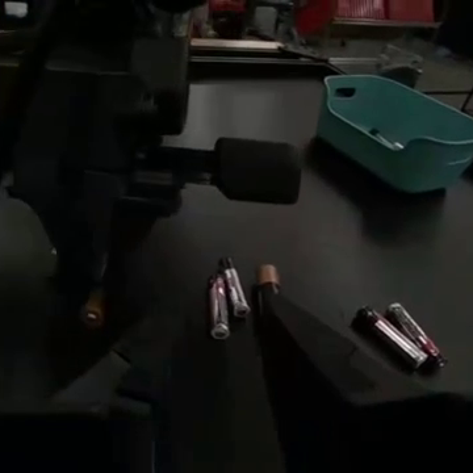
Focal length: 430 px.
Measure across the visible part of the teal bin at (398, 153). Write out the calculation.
Physical size: about 15.1 cm
Edges: (326, 102), (465, 167)
Size in the image = sqrt((465 - 326)^2 + (167 - 102)^2) = 153 px
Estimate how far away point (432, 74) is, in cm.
358.7
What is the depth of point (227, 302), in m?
0.257
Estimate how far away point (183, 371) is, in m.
0.218
